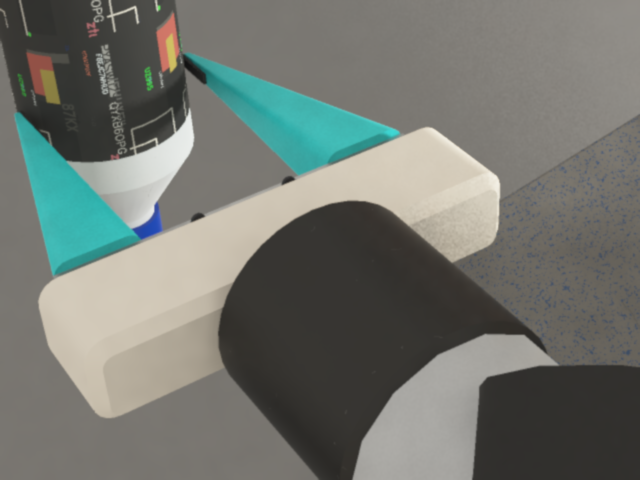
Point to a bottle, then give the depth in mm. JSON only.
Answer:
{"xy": [104, 93], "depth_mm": 496}

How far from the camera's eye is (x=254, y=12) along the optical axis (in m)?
1.965

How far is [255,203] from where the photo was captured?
17.16 inches

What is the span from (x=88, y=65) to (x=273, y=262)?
0.458 ft

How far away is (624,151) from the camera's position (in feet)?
2.700

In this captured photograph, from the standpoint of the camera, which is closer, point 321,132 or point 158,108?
point 321,132

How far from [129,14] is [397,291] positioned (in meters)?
0.174

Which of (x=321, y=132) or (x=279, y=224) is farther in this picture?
(x=321, y=132)

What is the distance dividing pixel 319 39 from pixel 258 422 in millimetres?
558

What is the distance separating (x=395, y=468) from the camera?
1.118 ft

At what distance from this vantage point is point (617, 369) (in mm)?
302

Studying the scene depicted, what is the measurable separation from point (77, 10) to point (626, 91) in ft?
4.774

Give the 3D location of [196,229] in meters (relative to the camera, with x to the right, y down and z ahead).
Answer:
(-0.039, -0.003, 0.427)

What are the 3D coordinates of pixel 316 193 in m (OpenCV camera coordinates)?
(-0.001, -0.015, 0.438)

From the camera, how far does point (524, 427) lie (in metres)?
0.311

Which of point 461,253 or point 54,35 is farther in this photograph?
point 54,35

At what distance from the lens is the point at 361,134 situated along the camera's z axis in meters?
0.470

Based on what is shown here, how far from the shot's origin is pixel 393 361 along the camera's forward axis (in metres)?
0.351
